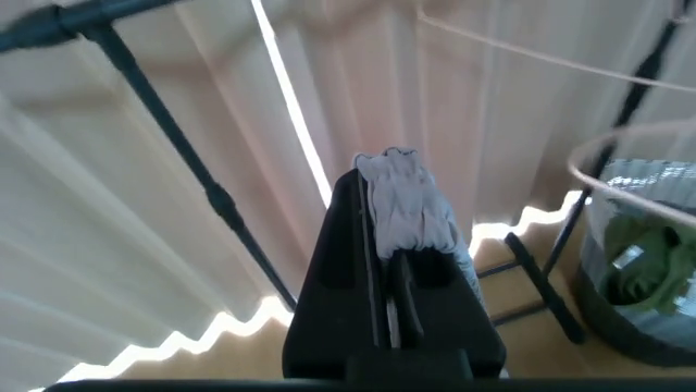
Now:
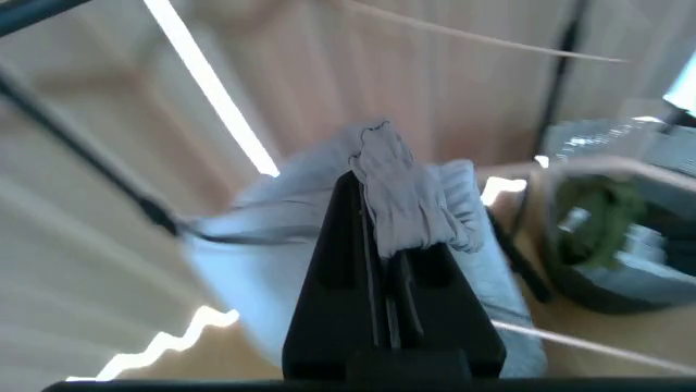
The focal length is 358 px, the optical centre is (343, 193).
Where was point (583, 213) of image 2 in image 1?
[637, 251]
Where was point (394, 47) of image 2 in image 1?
[461, 68]
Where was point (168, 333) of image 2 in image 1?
[183, 334]
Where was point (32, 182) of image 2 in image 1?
[100, 161]
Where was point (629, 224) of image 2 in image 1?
[692, 269]
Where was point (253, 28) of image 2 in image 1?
[333, 36]
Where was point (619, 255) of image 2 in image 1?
[677, 300]
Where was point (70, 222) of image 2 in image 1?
[124, 206]
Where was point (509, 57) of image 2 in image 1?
[566, 90]
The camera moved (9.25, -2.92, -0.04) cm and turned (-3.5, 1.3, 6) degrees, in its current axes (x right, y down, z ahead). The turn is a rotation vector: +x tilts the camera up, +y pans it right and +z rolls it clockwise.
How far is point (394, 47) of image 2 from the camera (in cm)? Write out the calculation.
In image 1: (461, 68)
Lens distortion: small
With the camera's turn undone = (461, 68) rotated by (3.5, -1.3, -6) degrees = (440, 32)
Shift in x = 440 − 394 = 46 px
Pixels from centre = 440 − 343 = 97 px
Depth = (focal length × move right − pixels from centre × move ahead) ÷ shift = (358 × 9.25 − 97 × (-0.04)) ÷ 46 = (3311.5 − (-3.88)) ÷ 46 = 3315.38 ÷ 46 = 72.1 cm
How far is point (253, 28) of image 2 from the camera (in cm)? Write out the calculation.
In image 1: (333, 36)
Lens distortion: small
With the camera's turn undone = (333, 36) rotated by (3.5, -1.3, -6) degrees = (306, 11)
Shift in x = 306 − 253 = 53 px
Pixels from centre = 306 − 343 = -37 px
Depth = (focal length × move right − pixels from centre × move ahead) ÷ shift = (358 × 9.25 − (-37) × (-0.04)) ÷ 53 = (3311.5 − 1.48) ÷ 53 = 3310.02 ÷ 53 = 62.5 cm
